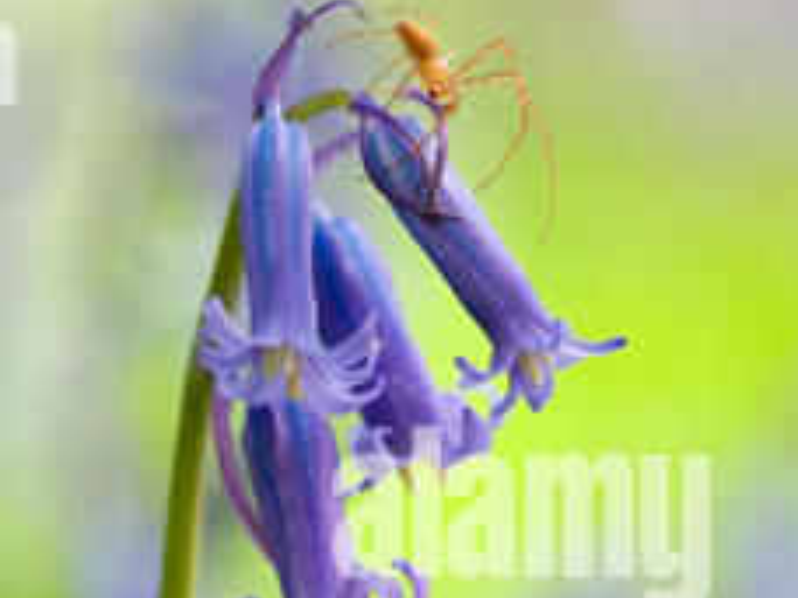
A ruler laid along the drooping flower head near (470, 257) would read about 1.9 centimetres.
